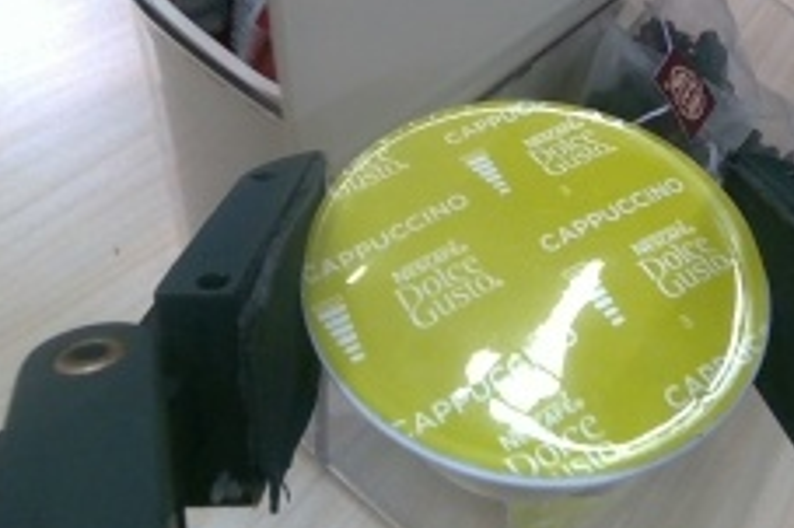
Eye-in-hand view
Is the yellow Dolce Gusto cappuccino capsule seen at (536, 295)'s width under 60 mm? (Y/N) Y
